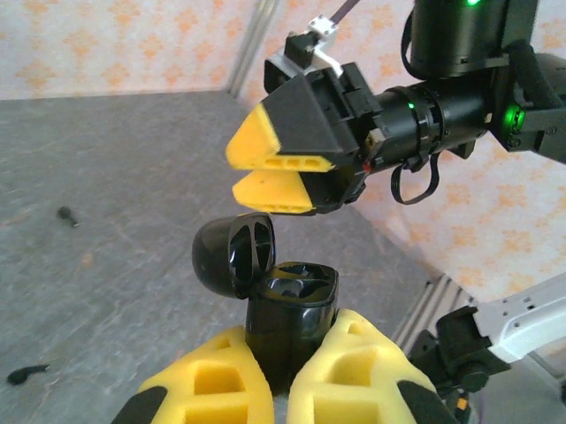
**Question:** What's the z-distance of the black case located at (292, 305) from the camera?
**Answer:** Around 2.9 inches

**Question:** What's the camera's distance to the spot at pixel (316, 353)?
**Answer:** Around 2.8 inches

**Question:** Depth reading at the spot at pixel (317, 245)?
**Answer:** Around 26.0 inches

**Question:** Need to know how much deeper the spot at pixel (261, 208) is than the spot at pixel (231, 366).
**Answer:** Around 8.1 inches

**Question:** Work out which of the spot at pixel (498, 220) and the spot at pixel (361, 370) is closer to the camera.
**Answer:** The spot at pixel (361, 370)

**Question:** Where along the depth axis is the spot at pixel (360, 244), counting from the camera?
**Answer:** Around 28.6 inches

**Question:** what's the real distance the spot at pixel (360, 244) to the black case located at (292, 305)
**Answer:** Around 26.5 inches

